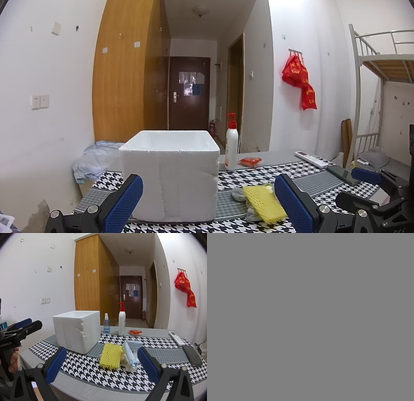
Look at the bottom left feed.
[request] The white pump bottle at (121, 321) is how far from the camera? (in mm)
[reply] 486 mm
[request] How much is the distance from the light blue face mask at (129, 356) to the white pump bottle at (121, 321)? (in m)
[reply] 0.282 m
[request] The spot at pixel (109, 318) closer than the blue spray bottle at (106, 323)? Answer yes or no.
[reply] No
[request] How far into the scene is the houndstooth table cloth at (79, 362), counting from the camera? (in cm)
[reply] 28.3 cm
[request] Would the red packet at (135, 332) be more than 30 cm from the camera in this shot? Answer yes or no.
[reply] Yes
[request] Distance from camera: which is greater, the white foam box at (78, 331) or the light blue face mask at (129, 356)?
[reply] The white foam box
